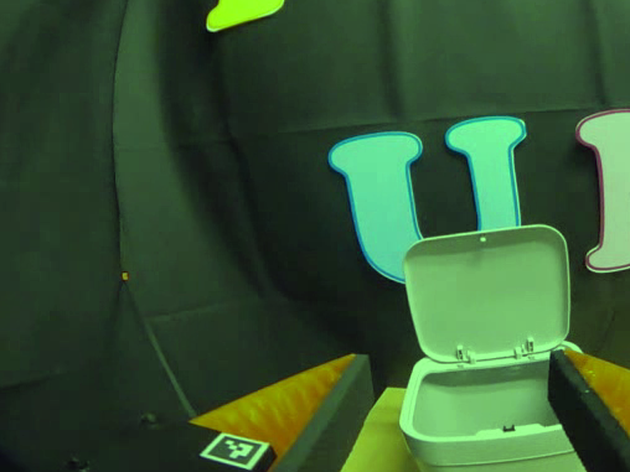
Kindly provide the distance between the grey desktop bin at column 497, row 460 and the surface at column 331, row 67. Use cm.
70.2 centimetres

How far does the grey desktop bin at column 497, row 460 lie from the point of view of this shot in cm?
33.2 centimetres

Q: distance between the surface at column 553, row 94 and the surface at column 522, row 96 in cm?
5.2 centimetres

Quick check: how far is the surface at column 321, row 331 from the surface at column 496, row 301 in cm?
46.7 centimetres

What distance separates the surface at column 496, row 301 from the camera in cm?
43.6 centimetres

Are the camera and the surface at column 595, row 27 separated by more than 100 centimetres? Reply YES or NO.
NO

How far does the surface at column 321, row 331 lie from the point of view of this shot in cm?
83.4 centimetres

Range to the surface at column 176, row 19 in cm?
74.1 centimetres

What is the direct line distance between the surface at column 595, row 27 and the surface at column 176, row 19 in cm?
85.8 centimetres

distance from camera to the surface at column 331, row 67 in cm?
64.2 centimetres

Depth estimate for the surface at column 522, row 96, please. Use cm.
52.8 centimetres

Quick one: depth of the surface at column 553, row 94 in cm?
50.3 centimetres

